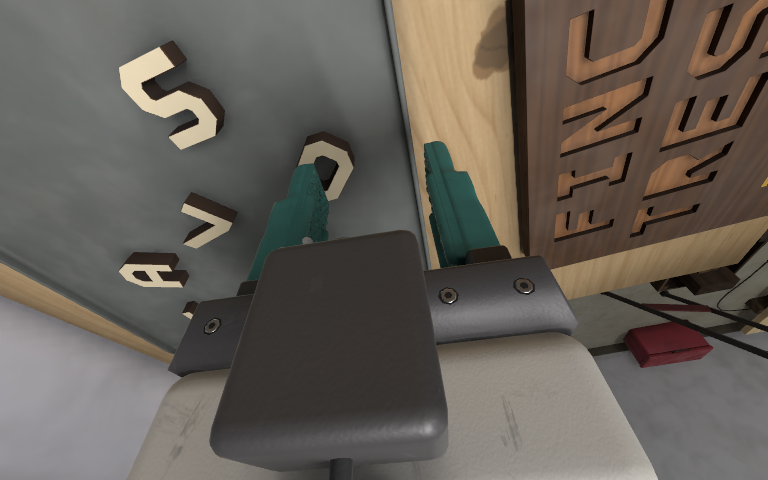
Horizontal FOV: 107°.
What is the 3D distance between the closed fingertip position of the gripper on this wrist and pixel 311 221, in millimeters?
45

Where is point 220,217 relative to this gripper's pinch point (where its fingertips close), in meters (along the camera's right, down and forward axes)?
(-0.125, 0.016, 0.076)

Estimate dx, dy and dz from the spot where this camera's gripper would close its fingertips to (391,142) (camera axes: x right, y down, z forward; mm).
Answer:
(11, -36, 53)

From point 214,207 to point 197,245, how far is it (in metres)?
0.043

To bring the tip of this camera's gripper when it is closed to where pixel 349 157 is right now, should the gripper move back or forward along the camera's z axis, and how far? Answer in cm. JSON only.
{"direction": "forward", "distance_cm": 4.3}

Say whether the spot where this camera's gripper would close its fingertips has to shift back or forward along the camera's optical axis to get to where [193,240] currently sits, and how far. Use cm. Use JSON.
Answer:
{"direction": "forward", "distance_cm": 9.0}

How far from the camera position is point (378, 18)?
155mm

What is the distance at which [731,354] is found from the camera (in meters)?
2.236

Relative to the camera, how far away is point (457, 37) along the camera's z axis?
6.58 inches

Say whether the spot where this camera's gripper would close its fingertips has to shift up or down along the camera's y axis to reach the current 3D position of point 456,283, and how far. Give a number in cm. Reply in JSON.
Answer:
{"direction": "down", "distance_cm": 4.5}

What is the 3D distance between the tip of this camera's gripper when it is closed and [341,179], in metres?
0.061

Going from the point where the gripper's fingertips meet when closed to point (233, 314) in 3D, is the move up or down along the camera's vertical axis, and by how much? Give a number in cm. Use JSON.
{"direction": "down", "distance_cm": 5.4}

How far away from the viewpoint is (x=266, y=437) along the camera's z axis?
0.117ft

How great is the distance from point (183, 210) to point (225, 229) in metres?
0.032

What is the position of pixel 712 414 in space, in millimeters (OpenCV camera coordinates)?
(2361, 1254, 2064)

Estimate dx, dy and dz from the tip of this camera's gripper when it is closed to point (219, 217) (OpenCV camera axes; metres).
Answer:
(-0.125, 0.016, 0.075)

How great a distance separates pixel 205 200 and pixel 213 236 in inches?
1.23

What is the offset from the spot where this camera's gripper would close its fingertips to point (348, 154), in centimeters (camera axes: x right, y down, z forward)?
(-1.8, -2.4, 4.2)

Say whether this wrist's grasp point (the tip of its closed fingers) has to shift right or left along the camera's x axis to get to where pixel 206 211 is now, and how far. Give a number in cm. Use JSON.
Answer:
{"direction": "left", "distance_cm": 13.3}

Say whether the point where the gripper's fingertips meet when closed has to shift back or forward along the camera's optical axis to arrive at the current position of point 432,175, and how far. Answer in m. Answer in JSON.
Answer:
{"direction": "back", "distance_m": 0.032}
